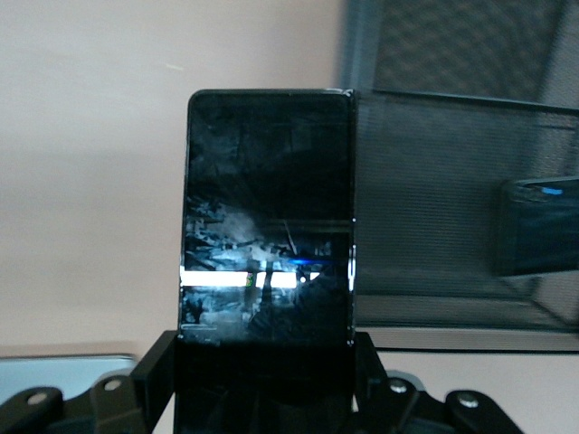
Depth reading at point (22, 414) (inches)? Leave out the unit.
3.8
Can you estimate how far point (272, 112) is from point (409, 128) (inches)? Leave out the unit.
11.1
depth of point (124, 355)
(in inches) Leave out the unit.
16.9
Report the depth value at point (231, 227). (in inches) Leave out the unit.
5.6
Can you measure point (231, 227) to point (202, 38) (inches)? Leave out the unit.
11.4
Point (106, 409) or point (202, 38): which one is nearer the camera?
point (106, 409)
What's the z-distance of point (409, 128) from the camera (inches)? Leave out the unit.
15.2
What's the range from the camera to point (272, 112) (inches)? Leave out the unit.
5.8
